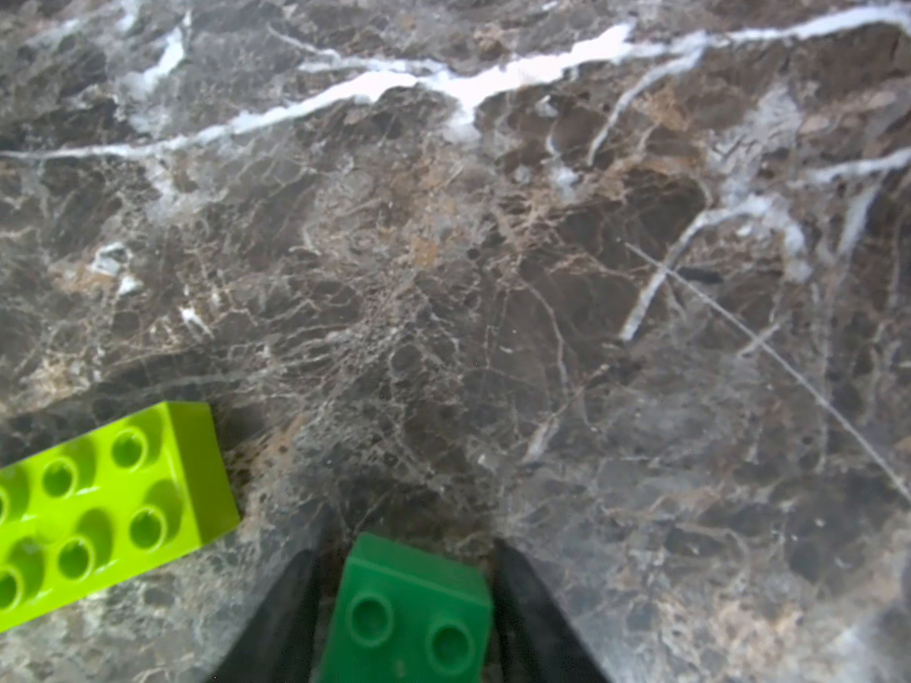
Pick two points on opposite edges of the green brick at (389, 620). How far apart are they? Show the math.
True span ≈ 3.2 cm
Opposite edges: (333, 605), (488, 648)
Apparent span = √((488 − 333)² + (648 − 605)²) = 161 px
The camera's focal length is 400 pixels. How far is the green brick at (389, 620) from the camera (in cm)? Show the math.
Depth = focal length × true span ÷ apparent span = 400 × 3.2 ÷ 161 = 8.0 cm
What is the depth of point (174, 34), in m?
0.131
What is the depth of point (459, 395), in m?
0.107
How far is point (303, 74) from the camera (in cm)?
12.6
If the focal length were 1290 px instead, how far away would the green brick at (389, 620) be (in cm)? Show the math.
Depth = focal length × true span ÷ apparent span = 1290 × 3.2 ÷ 161 = 25.6 cm
